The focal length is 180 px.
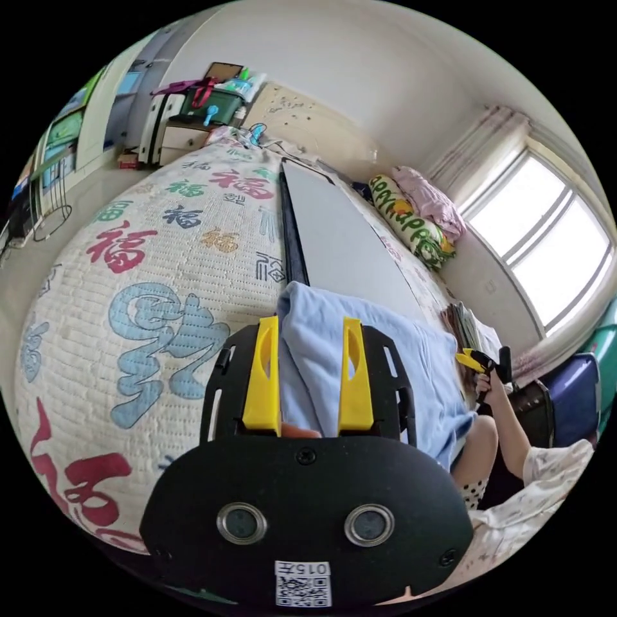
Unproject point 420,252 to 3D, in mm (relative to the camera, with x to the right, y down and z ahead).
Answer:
(1077, -614, 1512)

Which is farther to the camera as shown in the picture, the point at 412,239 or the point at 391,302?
the point at 412,239

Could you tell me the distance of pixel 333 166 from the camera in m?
1.86

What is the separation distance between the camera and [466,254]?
147.1 cm

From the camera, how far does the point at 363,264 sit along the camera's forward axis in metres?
0.61

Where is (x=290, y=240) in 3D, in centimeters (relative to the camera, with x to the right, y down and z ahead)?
(-5.3, -20.4, 46.9)

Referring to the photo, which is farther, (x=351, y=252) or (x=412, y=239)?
(x=412, y=239)

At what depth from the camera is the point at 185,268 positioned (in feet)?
0.91

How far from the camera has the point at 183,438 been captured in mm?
156

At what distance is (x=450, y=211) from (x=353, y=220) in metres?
1.30

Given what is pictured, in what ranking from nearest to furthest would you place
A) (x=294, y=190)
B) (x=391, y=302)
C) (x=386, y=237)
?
(x=391, y=302) < (x=294, y=190) < (x=386, y=237)

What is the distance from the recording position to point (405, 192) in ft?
5.03

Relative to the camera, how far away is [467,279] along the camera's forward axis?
4.866 ft

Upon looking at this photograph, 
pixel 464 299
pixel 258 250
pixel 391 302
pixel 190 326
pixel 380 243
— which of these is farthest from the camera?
pixel 464 299

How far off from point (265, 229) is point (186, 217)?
0.21m

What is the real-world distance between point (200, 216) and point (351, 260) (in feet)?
1.53

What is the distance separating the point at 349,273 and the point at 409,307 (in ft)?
0.97

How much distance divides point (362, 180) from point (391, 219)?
100.1 cm

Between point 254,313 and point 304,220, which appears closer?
point 254,313

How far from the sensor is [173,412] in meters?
0.17

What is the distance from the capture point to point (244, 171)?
25.84 inches

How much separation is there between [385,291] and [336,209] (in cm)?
55.0

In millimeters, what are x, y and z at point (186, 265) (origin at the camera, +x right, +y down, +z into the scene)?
(-229, -92, 279)
